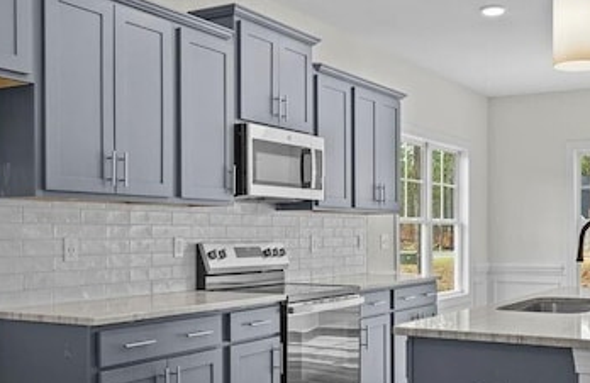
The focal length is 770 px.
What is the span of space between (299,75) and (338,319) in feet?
4.78

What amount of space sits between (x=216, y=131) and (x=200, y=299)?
2.86 feet

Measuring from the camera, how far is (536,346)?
2.31 meters

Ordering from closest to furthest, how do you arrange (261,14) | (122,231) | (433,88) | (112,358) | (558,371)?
1. (558,371)
2. (112,358)
3. (122,231)
4. (261,14)
5. (433,88)

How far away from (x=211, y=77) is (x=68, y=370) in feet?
5.39

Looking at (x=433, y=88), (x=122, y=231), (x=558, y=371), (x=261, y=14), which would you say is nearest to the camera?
(x=558, y=371)

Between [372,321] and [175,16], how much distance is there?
2.18 meters

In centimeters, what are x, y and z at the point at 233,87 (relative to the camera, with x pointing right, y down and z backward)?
(-32, -54, -414)

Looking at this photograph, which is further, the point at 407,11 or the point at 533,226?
the point at 533,226

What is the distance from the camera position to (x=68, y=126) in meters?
3.28

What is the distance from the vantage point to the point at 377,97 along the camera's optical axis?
551 centimetres

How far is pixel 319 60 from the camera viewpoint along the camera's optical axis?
17.7 ft

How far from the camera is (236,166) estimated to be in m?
4.14

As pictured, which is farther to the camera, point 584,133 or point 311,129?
point 584,133

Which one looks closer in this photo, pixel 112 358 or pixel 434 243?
pixel 112 358

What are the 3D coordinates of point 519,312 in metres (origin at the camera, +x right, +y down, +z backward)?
(0.88, 0.47, -2.91)

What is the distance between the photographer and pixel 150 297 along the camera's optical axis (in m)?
3.84

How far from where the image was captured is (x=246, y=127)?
414 cm

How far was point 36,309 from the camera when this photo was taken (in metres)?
3.30

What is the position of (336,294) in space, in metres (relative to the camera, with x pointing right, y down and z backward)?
(0.23, 0.58, -4.32)

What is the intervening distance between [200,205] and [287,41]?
3.62 feet

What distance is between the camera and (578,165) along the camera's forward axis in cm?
764

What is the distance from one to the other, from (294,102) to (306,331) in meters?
1.36
